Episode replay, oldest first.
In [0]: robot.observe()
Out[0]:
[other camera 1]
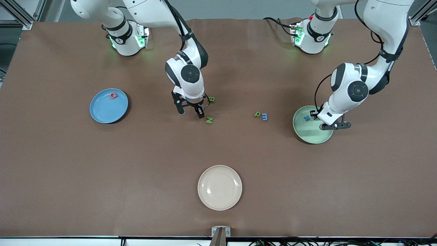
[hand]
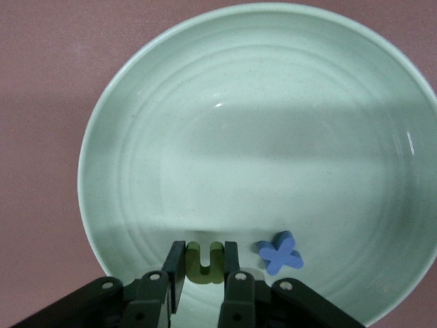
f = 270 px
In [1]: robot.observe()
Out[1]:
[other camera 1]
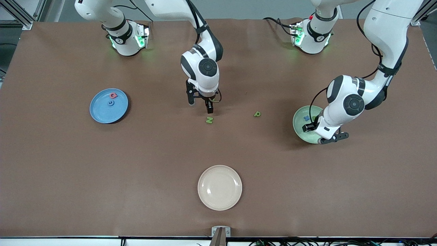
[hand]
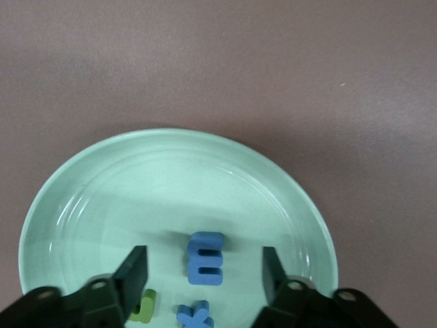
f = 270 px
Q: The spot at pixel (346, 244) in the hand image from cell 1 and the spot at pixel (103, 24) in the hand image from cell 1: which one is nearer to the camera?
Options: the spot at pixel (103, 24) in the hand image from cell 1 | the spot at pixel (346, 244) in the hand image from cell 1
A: the spot at pixel (103, 24) in the hand image from cell 1
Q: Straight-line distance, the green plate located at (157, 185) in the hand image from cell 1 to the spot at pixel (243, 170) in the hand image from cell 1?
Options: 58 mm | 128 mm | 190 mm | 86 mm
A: 58 mm
